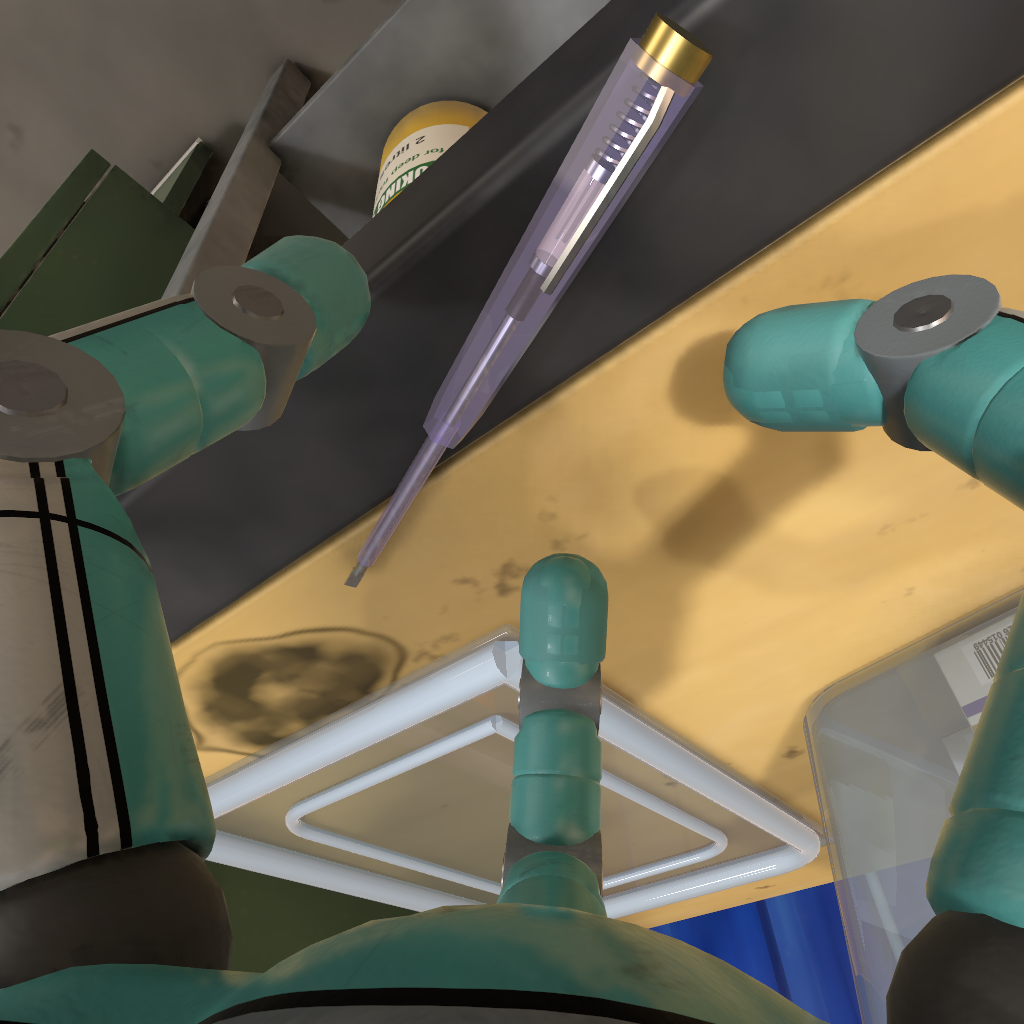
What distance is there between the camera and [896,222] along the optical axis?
0.13 meters

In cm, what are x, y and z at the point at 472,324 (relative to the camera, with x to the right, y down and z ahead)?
(-0.8, -3.7, 14.2)

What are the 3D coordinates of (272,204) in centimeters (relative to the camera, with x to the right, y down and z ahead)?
(-26.9, -34.5, 81.8)

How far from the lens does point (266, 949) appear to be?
1.359ft

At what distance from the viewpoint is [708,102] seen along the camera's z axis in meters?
0.12

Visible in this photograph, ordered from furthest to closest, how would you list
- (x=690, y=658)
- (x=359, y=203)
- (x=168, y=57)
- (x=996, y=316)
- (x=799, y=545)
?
(x=168, y=57) > (x=359, y=203) > (x=690, y=658) > (x=799, y=545) > (x=996, y=316)

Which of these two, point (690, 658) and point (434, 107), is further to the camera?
point (434, 107)

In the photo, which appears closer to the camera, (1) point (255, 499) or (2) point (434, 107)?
(1) point (255, 499)

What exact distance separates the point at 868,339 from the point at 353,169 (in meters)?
0.60

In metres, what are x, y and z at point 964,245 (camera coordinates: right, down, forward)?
(0.084, -0.050, 0.136)

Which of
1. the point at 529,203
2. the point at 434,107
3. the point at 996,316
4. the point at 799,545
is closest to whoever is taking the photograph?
the point at 996,316

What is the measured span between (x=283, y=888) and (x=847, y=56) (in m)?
0.48

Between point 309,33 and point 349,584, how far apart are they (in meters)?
0.72

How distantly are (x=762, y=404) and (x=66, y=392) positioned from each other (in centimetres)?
8.7

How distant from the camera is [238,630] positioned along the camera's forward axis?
212 mm

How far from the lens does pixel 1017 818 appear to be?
50mm

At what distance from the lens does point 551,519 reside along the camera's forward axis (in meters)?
0.18

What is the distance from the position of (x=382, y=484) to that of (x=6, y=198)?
879 mm

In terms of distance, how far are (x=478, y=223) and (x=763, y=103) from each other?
49 mm

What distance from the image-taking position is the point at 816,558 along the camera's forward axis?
20.4cm

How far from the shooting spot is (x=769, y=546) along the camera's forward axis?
0.20 meters

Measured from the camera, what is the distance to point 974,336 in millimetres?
82

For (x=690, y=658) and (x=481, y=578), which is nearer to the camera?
(x=481, y=578)
